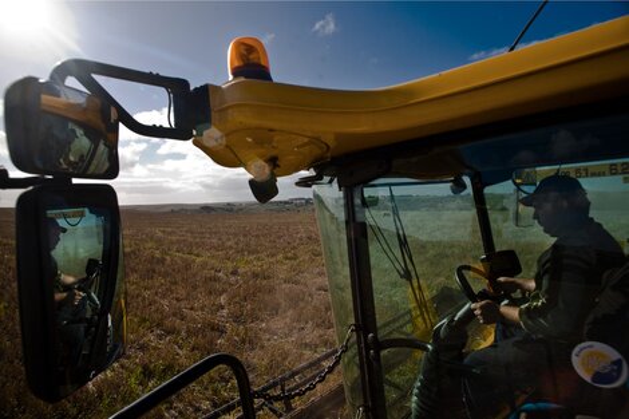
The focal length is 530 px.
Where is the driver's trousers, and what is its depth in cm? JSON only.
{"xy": [511, 372], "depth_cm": 268.8}
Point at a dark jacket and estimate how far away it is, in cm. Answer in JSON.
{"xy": [569, 281], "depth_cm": 254.3}
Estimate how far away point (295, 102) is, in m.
2.434
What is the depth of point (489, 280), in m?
3.115
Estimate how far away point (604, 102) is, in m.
2.249
